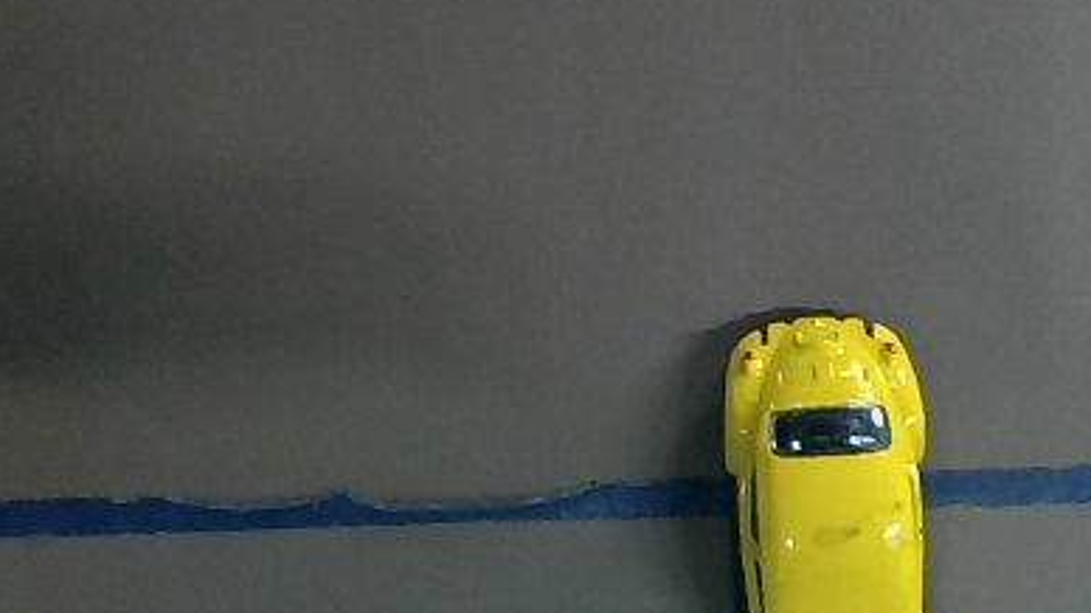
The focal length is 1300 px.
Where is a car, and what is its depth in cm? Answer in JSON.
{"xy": [825, 431], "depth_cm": 31.3}
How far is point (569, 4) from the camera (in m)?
0.337
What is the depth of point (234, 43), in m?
0.339
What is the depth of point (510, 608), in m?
0.352
